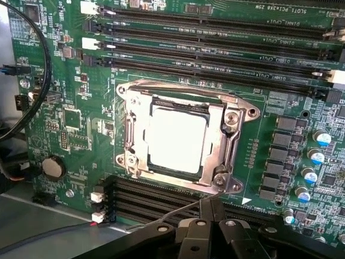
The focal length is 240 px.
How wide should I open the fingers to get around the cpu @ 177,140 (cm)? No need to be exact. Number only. 4
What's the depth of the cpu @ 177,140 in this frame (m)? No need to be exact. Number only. 0.17
